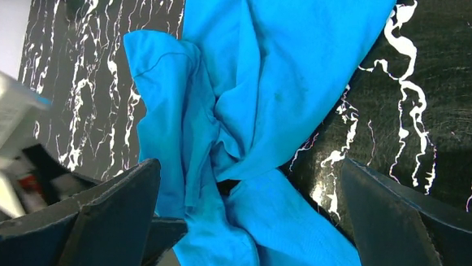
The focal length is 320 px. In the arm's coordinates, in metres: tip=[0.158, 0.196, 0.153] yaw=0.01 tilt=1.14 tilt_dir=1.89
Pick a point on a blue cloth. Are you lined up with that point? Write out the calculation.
Blue cloth: at (290, 6)
Where the gripper would land if lowered vertically: (346, 175)
Offset right in the picture ≈ -0.041 m
Offset up in the picture ≈ 0.163 m
Picture right, in the arm's axes = (cos(yaw), sin(yaw)) = (cos(0.01), sin(0.01)) = (1.000, 0.010)
Picture up, in the arm's axes = (-sin(yaw), cos(yaw)) = (-0.010, 1.000)
Move = offset right · picture right + offset up · picture up = -0.041 · (1.000, 0.010) + 0.163 · (-0.010, 1.000) = (-0.043, 0.163) m
Target = tip + move = (0.158, 0.196) + (-0.043, 0.163) = (0.115, 0.359) m
Distance to move = √((-0.043)² + 0.163²) = 0.169 m
Lined up (within 0.02 m)? 0.169 ≥ 0.02, so no
